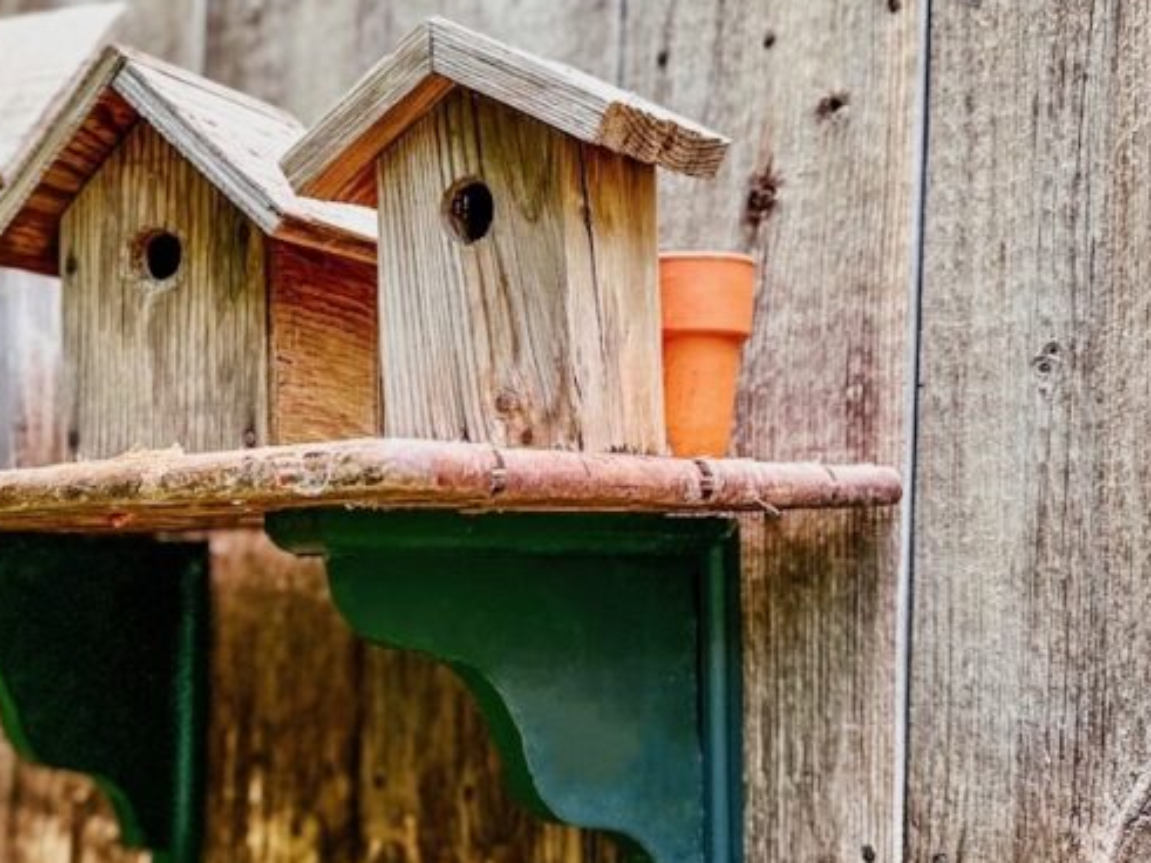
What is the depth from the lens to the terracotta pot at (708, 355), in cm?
82.1
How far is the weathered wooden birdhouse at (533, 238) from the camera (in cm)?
75.4
